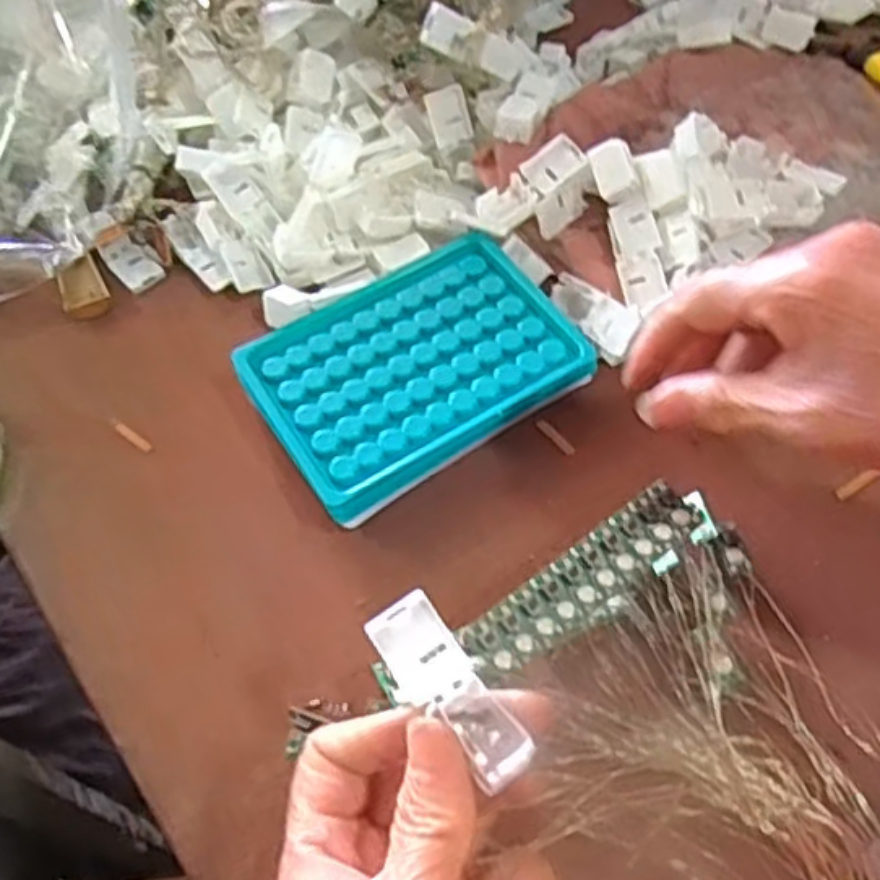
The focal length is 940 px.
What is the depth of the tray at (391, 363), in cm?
41.0
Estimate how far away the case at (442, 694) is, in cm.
25.1
